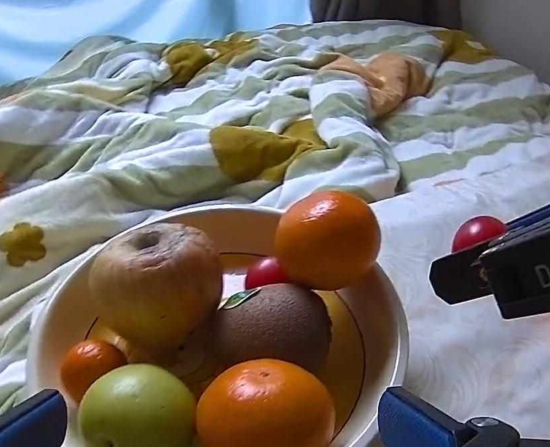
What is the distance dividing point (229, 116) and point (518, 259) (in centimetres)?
79.3

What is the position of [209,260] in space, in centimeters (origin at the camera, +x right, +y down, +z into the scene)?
(-3.3, 1.9, 24.9)

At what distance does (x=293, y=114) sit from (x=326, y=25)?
53.4 cm

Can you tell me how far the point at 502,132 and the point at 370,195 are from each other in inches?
14.71

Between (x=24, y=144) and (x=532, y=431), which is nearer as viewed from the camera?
(x=532, y=431)

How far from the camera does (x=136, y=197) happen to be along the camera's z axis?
666 millimetres

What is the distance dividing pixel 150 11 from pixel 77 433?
1354mm

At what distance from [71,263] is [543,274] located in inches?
22.87

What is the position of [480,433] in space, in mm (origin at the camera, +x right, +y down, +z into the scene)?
(44, 42, 91)

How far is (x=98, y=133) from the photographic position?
79.3 centimetres

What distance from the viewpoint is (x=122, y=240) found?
0.253 meters

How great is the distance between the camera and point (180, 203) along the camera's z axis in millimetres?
684

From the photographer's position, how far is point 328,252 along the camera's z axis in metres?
0.240

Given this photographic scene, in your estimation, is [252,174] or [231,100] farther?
[231,100]

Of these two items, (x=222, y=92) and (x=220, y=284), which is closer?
(x=220, y=284)

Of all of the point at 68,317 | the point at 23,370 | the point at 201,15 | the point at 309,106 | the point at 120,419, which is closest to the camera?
the point at 120,419

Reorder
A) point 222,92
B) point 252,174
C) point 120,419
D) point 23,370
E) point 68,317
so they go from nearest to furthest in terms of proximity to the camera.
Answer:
point 120,419 < point 68,317 < point 23,370 < point 252,174 < point 222,92

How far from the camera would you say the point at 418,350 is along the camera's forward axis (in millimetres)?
264

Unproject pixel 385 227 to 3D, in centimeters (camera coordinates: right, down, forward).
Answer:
(7.8, 0.2, 34.7)

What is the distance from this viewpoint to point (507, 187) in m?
0.389

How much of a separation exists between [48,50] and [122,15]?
23.5cm

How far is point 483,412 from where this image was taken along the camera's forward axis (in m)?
0.232

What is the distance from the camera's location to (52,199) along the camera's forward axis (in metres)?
0.634
